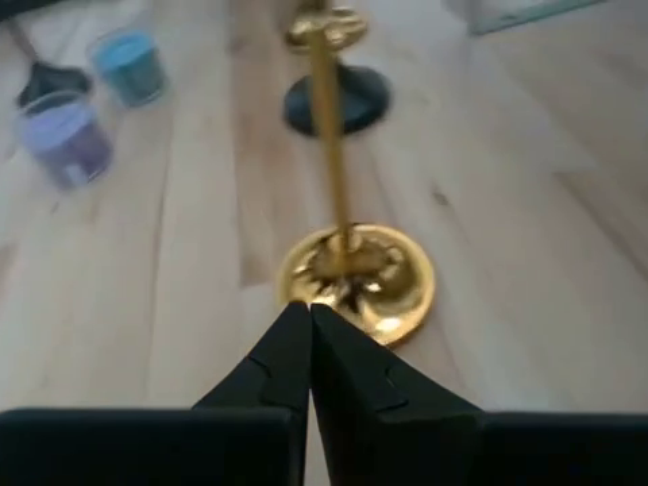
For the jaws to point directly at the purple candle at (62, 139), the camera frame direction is up.
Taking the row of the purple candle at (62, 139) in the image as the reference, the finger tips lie below it.
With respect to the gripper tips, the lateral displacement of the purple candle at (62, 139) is 5 inches to the left.
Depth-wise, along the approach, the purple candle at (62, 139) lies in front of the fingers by 7 inches.
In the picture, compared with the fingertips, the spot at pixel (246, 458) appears lower.
